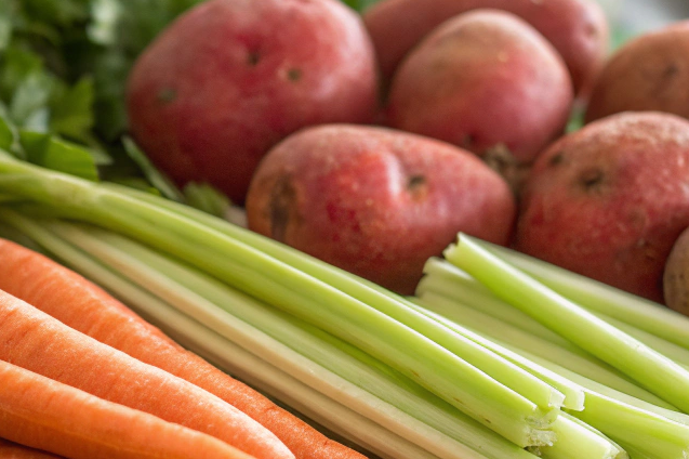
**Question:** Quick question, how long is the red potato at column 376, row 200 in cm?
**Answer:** 7.5 centimetres

